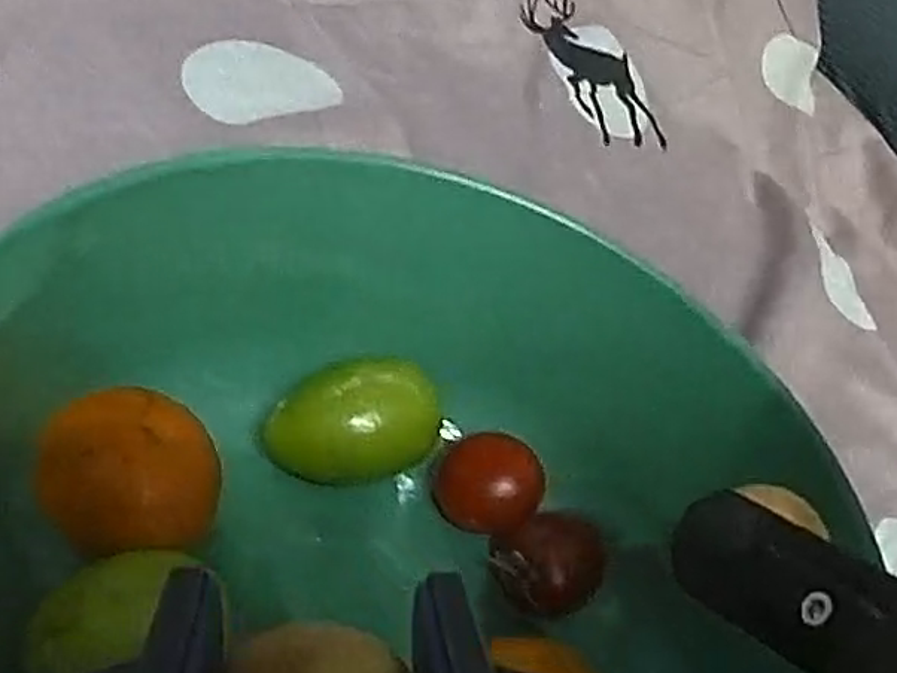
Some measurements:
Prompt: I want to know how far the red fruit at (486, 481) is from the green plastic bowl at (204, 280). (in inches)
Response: Around 3.5 in

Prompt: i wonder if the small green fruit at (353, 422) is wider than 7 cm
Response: No

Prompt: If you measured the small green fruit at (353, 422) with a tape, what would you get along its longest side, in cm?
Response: Around 4.7 cm

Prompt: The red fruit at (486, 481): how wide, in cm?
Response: Around 2.8 cm

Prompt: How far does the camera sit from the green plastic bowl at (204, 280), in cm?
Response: Around 22.0 cm

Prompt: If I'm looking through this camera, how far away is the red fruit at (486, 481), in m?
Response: Around 0.236 m

